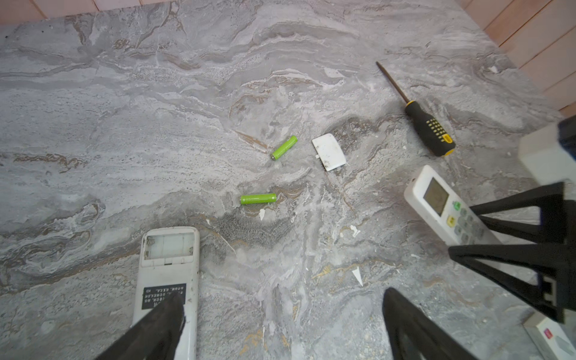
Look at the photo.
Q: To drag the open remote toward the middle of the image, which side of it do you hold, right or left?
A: Right.
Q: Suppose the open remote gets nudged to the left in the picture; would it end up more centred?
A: No.
